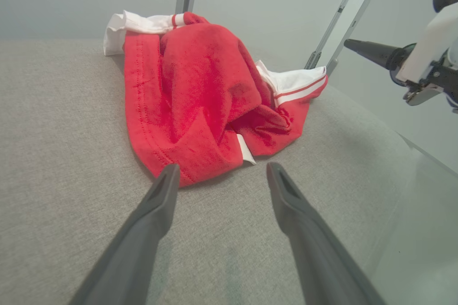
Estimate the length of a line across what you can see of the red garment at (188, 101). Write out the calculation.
True size ≈ 17.4 cm
Edges: (124, 69), (283, 148)
Size in pixels = √((283 - 124)² + (148 - 69)²) = 178 px
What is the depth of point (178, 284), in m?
0.130
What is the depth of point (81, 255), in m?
0.122
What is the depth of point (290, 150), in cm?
26.4
